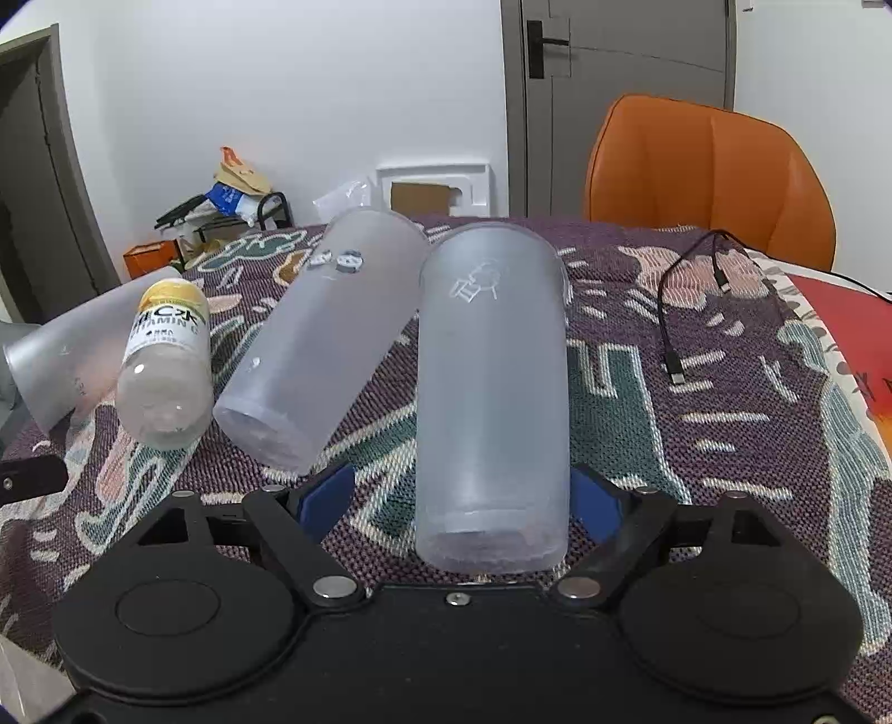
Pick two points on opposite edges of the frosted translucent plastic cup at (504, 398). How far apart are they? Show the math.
True span ~ 5.1 cm
Edges: (417, 397), (568, 400)
Apparent span = sqrt((568 - 417)**2 + (400 - 397)**2) = 151 px
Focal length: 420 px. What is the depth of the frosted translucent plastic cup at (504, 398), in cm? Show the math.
Distance = focal length * true span / apparent span = 420 * 5.1 / 151 = 14.2 cm
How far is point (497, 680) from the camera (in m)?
0.039
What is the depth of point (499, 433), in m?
0.120
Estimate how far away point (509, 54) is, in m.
1.132
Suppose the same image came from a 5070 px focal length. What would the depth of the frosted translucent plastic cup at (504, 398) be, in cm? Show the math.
Distance = focal length * true span / apparent span = 5070 * 5.1 / 151 = 171.2 cm
